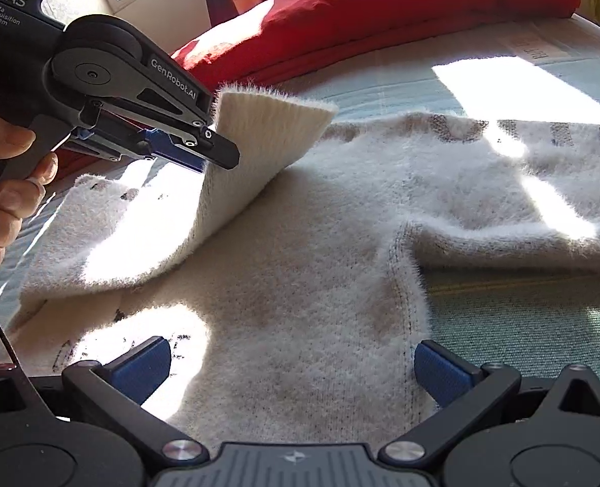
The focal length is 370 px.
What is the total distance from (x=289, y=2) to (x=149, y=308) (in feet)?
2.32

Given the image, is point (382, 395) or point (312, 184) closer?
point (382, 395)

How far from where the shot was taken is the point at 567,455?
0.148 ft

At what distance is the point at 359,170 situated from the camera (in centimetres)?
29.0

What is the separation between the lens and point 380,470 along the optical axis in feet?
0.17

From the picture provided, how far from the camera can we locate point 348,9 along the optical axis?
57.0 cm

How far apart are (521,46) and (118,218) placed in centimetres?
59.7

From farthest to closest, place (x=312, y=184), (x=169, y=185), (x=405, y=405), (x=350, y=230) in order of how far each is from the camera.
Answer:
(x=169, y=185)
(x=312, y=184)
(x=350, y=230)
(x=405, y=405)

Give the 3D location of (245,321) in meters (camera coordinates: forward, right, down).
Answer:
(0.217, -0.032, 0.045)

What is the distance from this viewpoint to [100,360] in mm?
241

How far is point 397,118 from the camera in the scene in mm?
318

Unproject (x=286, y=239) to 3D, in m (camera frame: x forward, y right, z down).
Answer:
(0.256, -0.009, -0.003)

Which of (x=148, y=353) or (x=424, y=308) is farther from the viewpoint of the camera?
(x=424, y=308)

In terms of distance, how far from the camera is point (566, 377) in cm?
7.1

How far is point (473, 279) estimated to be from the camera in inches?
7.40

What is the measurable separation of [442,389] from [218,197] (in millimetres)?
201

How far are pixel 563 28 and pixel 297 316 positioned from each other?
2.240ft

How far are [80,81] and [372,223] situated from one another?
0.18m

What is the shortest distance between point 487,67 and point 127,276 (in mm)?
481

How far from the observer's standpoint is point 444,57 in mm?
482

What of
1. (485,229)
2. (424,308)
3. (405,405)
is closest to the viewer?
(405,405)

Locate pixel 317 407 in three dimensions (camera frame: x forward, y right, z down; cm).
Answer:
(15.9, 0.8, 7.4)

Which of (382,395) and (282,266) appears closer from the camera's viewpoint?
(382,395)
